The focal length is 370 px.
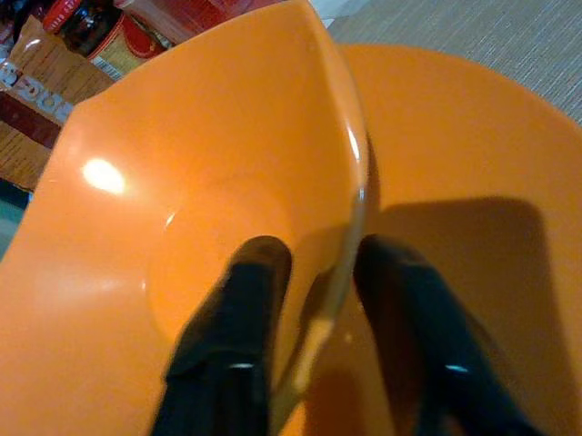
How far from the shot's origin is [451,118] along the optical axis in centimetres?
13.0

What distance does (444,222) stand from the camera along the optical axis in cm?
11.7

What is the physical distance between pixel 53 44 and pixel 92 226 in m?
0.217

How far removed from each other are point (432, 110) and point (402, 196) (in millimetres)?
35

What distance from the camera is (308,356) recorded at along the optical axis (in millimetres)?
78

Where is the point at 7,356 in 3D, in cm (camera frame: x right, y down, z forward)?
(-13.5, 6.5, 17.2)

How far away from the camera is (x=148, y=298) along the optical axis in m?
0.193

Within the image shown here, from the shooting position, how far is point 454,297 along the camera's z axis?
0.071 meters

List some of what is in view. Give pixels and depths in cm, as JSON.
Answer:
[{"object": "plate", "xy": [473, 173], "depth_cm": 11.8}, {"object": "bowl", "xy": [164, 181], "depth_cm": 20.6}]

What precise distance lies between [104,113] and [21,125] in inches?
8.12

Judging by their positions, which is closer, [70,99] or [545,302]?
[545,302]

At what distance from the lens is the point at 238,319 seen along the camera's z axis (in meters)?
0.064

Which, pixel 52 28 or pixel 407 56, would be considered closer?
pixel 407 56

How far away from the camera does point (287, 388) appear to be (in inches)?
2.95

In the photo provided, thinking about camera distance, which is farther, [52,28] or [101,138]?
[52,28]

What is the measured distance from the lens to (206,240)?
18.2cm

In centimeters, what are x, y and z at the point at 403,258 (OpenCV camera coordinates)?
(2.3, 0.9, 8.2)
